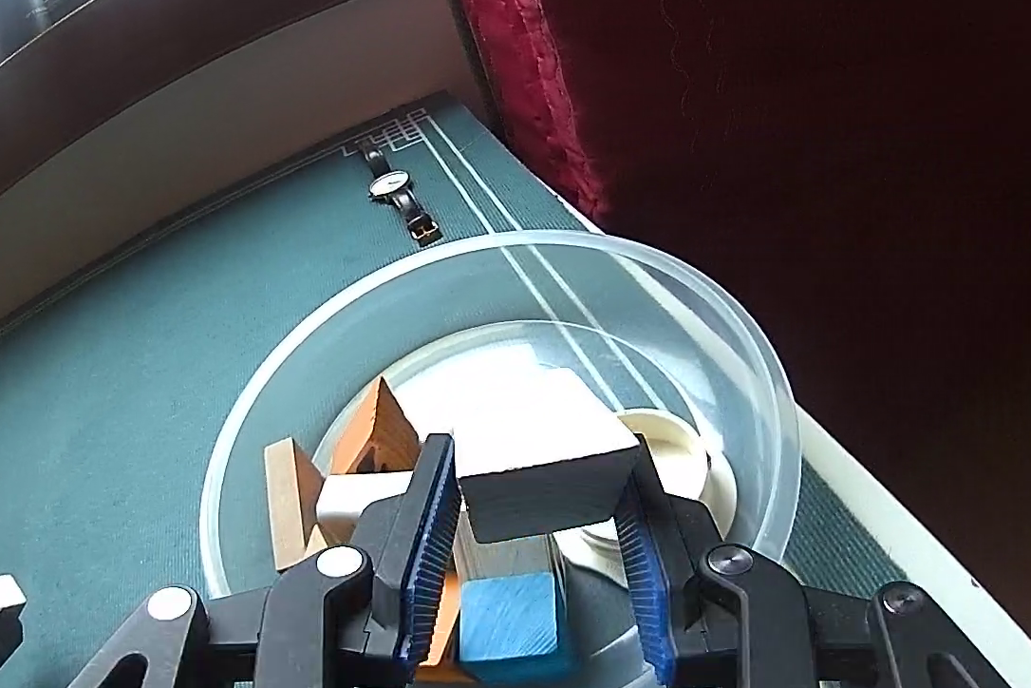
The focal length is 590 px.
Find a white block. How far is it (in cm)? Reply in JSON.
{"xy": [545, 459], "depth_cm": 9.3}
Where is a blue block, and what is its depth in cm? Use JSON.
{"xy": [514, 630], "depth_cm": 14.8}
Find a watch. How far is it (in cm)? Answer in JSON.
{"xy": [392, 184], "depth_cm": 40.7}
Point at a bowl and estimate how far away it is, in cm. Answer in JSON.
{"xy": [450, 317], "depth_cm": 29.2}
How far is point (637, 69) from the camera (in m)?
0.325
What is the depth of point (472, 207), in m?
0.374
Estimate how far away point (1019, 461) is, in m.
0.716
